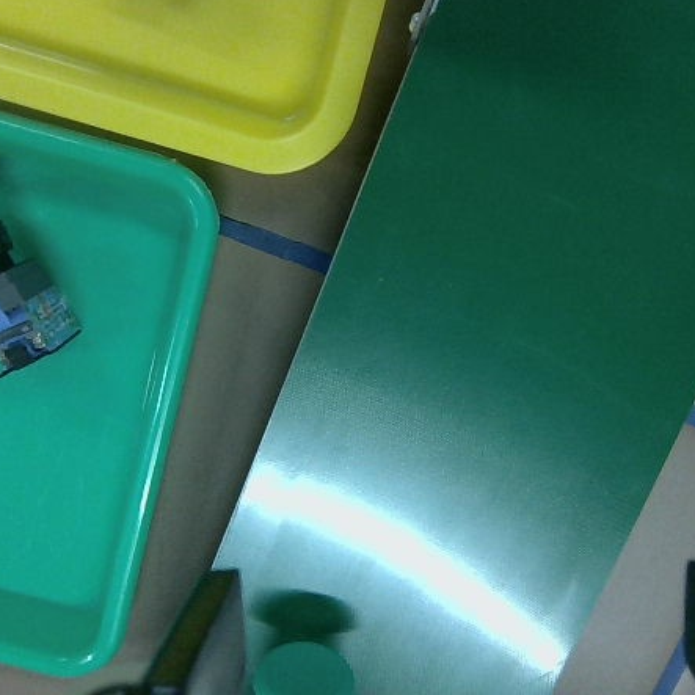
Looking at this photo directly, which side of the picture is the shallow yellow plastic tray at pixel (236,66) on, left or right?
Left.
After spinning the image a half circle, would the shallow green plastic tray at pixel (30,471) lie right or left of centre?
Right.
